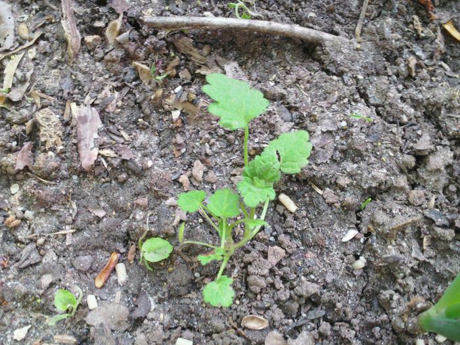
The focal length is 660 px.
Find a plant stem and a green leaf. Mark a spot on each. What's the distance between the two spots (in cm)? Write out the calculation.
Plant stem: at (246, 145), depth ≈ 26.3 cm
Green leaf: at (233, 101), depth ≈ 25.5 cm
Gap in the image plane ≈ 1.7 cm
Depth gap = 26.3 - 25.5 = 0.8 cm
Distance = √(gap in the image plane² + depth gap²) = √(1.7² + 0.8²) = 1.9 cm
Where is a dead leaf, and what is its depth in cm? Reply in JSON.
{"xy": [87, 133], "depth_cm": 30.6}
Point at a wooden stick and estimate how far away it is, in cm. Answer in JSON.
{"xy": [241, 26], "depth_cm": 31.4}
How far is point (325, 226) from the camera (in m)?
0.30
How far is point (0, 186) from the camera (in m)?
0.30
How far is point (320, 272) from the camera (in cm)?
28.7
